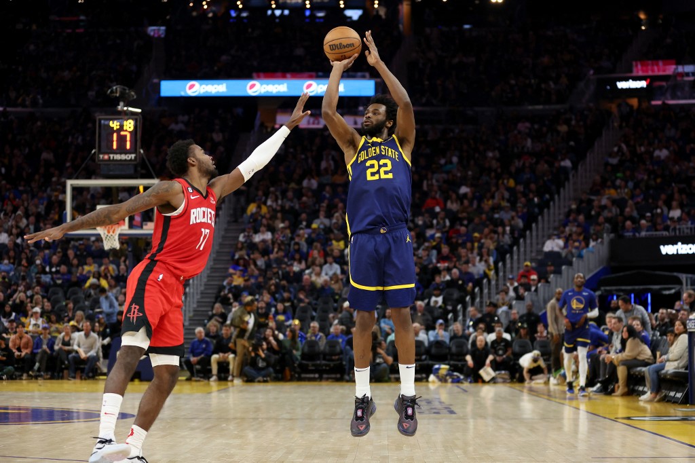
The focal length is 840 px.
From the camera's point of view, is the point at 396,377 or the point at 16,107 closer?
the point at 396,377

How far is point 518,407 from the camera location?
40.0 ft

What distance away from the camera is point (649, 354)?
47.8 feet

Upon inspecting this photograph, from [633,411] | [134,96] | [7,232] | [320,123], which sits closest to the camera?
[633,411]

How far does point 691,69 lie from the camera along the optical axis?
29.5 metres

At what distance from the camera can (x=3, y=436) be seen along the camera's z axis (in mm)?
8547

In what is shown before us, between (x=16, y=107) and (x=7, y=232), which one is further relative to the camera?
(x=16, y=107)

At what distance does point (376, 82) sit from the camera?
1185 inches

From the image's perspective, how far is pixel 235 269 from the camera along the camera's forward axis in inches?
922

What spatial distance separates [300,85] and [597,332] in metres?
17.3

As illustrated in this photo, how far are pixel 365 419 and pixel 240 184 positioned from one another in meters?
2.16

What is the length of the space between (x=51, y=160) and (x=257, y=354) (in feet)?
46.9

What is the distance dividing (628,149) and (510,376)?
11.9 metres

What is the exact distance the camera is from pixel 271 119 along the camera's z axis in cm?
3247

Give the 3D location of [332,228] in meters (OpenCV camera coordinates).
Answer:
(-0.46, -0.09, 25.09)

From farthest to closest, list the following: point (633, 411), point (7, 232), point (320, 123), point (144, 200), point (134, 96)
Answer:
point (320, 123) → point (7, 232) → point (134, 96) → point (633, 411) → point (144, 200)

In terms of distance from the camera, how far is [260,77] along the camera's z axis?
31172 mm

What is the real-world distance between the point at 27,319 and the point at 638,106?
21.8 metres

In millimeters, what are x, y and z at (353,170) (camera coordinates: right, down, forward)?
(53, -505, 6914)

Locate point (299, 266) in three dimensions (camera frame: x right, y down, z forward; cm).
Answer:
(-130, 95, 2286)

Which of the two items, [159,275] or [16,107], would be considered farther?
[16,107]

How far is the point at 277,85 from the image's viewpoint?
30.7m

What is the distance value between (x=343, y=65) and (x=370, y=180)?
990mm
